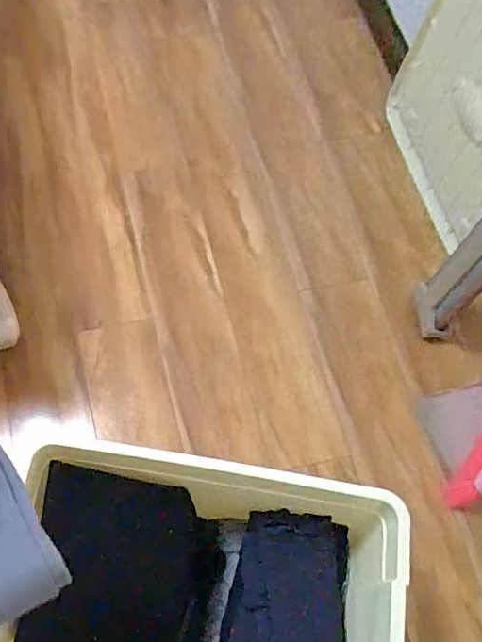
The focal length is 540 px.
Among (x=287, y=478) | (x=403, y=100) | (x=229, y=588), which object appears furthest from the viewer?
(x=403, y=100)

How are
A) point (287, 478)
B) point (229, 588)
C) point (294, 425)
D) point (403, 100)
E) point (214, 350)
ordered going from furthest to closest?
point (403, 100)
point (214, 350)
point (294, 425)
point (229, 588)
point (287, 478)

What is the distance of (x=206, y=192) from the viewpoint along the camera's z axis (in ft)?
4.864

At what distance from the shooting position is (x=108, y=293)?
139.3 centimetres

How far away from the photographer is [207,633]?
0.759 m

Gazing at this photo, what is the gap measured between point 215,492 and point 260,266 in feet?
2.489

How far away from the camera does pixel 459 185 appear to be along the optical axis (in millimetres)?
1393

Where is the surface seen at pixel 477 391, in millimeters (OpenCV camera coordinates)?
(501, 160, 1177)

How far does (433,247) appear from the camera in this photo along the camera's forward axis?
53.86 inches

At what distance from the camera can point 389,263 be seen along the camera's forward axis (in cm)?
139.8

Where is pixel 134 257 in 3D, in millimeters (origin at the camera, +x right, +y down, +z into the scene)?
(-263, -136, 1382)

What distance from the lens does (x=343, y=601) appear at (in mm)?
757

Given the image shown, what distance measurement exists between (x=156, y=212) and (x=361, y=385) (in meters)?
0.696

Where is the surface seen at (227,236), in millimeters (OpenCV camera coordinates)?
(-39, -190, 1444)

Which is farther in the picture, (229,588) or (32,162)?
(32,162)

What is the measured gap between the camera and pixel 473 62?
52.53 inches

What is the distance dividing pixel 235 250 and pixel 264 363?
312 mm

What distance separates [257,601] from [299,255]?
2.970ft

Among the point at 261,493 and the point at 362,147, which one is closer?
the point at 261,493

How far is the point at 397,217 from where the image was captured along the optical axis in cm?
143.3

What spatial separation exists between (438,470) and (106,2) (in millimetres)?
1520

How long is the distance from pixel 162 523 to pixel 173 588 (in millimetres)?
109
